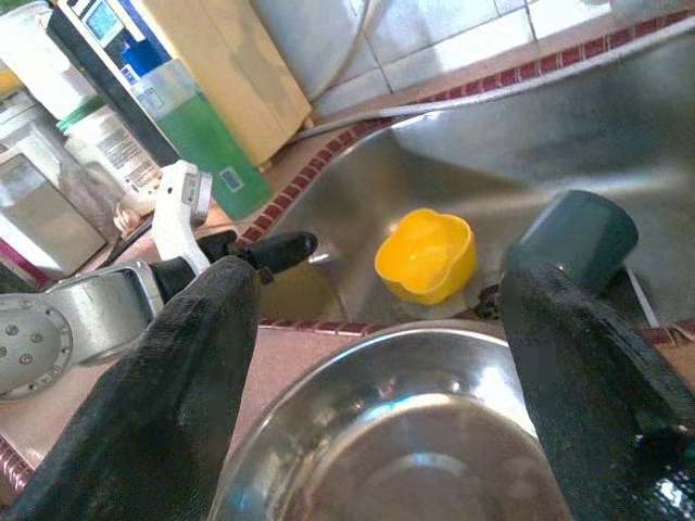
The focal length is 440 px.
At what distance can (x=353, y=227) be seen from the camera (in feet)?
1.843

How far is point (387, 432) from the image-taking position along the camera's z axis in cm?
18.7

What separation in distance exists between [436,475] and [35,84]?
0.807 metres

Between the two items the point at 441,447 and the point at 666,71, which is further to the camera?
the point at 666,71

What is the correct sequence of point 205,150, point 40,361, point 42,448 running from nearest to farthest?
1. point 40,361
2. point 42,448
3. point 205,150

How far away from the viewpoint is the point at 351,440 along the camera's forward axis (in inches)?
7.62

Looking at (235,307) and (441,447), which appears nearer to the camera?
(235,307)

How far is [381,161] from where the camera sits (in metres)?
0.555

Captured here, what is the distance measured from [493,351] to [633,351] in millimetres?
101

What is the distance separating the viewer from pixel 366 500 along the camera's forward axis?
0.558 feet

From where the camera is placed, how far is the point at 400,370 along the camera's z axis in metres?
0.187

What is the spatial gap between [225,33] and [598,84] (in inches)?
16.33

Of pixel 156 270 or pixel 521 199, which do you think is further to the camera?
pixel 521 199

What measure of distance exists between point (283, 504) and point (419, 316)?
0.300m

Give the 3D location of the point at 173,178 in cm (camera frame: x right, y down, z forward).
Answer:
(-12.5, -5.5, 31.2)

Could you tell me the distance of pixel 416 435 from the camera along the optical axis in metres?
0.179

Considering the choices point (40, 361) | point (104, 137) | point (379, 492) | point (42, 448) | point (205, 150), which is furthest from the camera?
point (104, 137)

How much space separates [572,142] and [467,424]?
375 mm

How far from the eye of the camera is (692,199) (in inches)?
15.27

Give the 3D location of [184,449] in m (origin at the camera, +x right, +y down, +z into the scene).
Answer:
(-0.024, 0.028, 0.063)

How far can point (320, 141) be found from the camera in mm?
586

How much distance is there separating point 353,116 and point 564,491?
0.536 m

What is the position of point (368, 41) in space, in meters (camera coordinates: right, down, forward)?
(0.026, -0.277, 0.567)
